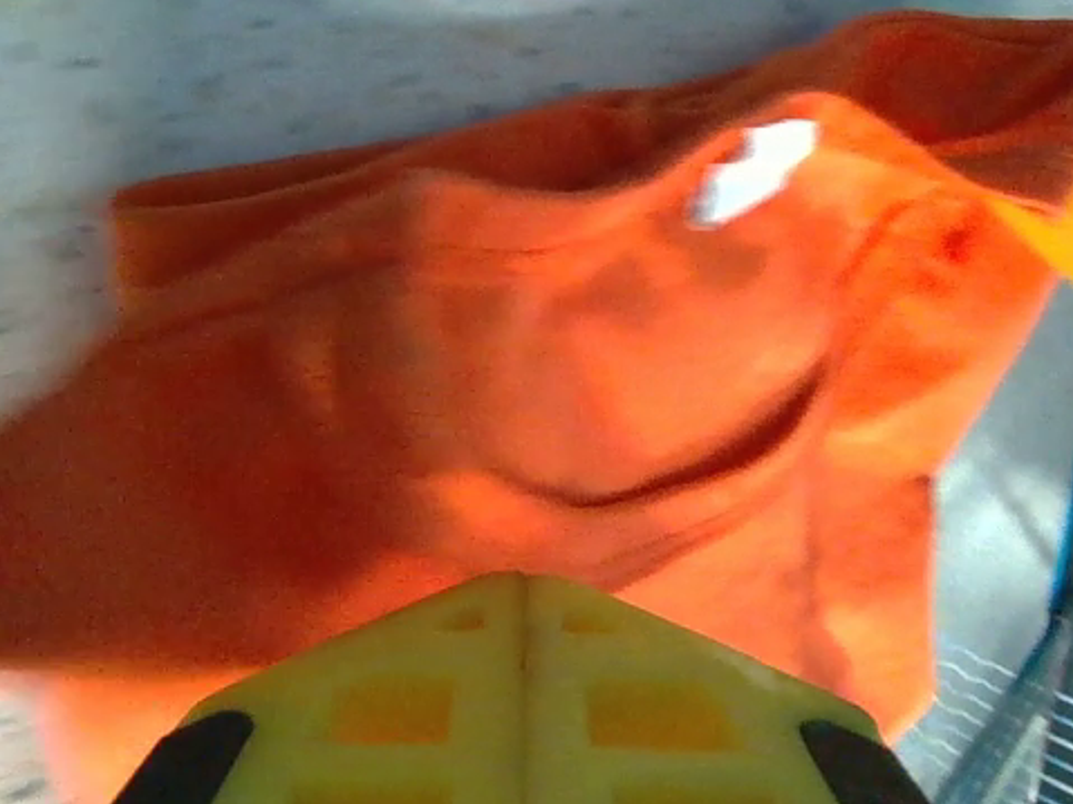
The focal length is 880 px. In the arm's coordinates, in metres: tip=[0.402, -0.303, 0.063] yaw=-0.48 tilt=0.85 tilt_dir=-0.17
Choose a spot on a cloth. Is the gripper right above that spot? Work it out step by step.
Cloth: at (393, 372)
Going straight down, the gripper lands at: (374, 543)
Error right in the picture ~ 0.003 m
Error up in the picture ~ 0.022 m
Picture right, in the arm's axes = (cos(yaw), sin(yaw)) = (cos(-0.48), sin(-0.48)) = (0.887, -0.462)
Picture up, in the arm's axes = (-sin(yaw), cos(yaw)) = (0.462, 0.887)
Move = error right * picture right + error up * picture up = 0.003 * (0.887, -0.462) + 0.022 * (0.462, 0.887) = (0.013, 0.018) m
Goal = tip + move = (0.402, -0.303) + (0.013, 0.018) = (0.415, -0.285) m
Distance to move = sqrt(0.013**2 + 0.018**2) = 0.022 m
Lined up (within 0.02 m)? 0.022 >= 0.02, so no
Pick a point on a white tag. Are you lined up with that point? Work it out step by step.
White tag: at (738, 184)
Going straight down, the gripper lands at: (374, 543)
Error right in the picture ~ 0.071 m
Error up in the picture ~ 0.041 m
Picture right, in the arm's axes = (cos(yaw), sin(yaw)) = (cos(-0.48), sin(-0.48)) = (0.887, -0.462)
Picture up, in the arm's axes = (-sin(yaw), cos(yaw)) = (0.462, 0.887)
Move = error right * picture right + error up * picture up = 0.071 * (0.887, -0.462) + 0.041 * (0.462, 0.887) = (0.082, 0.004) m
Goal = tip + move = (0.402, -0.303) + (0.082, 0.004) = (0.484, -0.299) m
Distance to move = sqrt(0.082**2 + 0.004**2) = 0.082 m
Lined up (within 0.02 m)? 0.082 >= 0.02, so no
